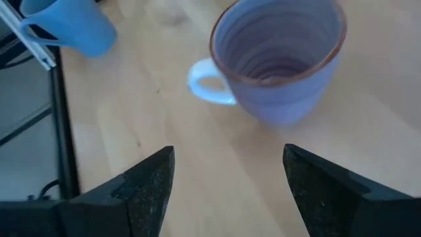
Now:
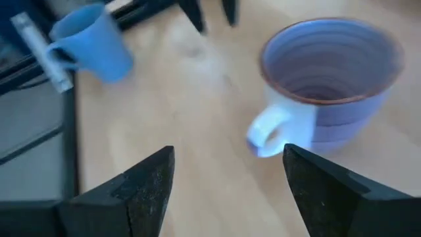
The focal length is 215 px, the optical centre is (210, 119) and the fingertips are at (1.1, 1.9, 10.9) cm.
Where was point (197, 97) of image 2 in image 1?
[180, 70]
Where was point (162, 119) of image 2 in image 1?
[145, 95]
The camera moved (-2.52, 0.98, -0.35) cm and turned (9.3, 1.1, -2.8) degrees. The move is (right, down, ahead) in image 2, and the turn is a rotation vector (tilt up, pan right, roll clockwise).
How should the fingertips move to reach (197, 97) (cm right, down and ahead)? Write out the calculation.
Same point in image 1: (180, 70)
Lens distortion: small
Without the rotation = (180, 70) rotated by (-9.3, -1.1, 2.8) degrees = (178, 104)
Shift in x = 178 − 197 = -19 px
Pixels from centre = 178 − 210 = -32 px
Depth = (focal length × move right − pixels from centre × move ahead) / shift = (215 × (-2.52) − (-32) × (-0.35)) / (-19) = (-541.8 − 11.2) / (-19) = -553 / (-19) = 29.1 cm
Right of the camera = (x − centre x) × depth / focal length = (197 − 210) × 29.1 / 215 = -1.8 cm
Down from the camera = (y − centre y) × depth / focal length = (97 − 119) × 29.1 / 215 = -3.0 cm
From the fingertips = (right, down, depth) − fingertips = (-1.8, -3.0, 29.1) − (1.1, 1.9, 10.9) = (-2.9, -4.9, 18.2) cm
Is that point where the fingertips would close? no
